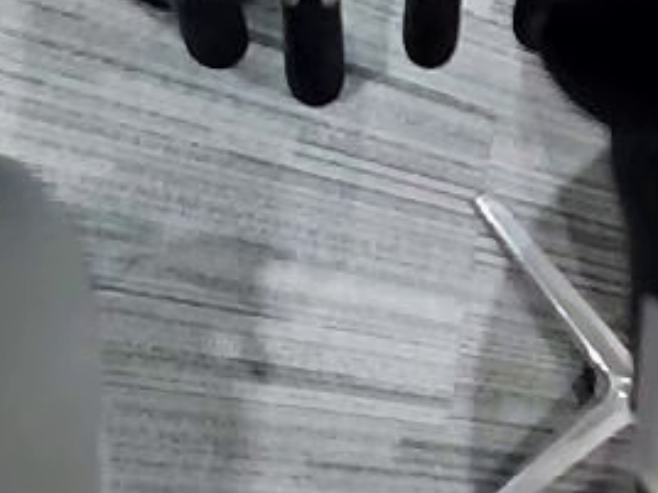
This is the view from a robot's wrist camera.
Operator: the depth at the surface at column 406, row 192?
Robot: I'd say 66.1cm.
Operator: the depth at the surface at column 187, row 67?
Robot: I'd say 59.7cm.
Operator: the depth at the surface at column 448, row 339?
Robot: I'd say 66.8cm.
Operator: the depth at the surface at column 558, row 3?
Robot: I'd say 5.2cm.
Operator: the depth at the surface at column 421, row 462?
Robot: I'd say 65.4cm.
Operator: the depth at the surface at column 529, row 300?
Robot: I'd say 69.9cm.
